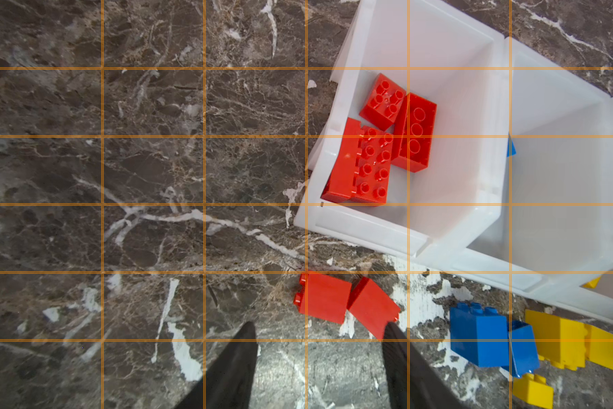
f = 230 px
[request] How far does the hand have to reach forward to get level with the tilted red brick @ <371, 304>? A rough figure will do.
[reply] 8 centimeters.
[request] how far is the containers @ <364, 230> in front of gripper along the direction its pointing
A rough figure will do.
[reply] 9 centimeters.
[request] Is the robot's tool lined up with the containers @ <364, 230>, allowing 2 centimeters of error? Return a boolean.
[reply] False
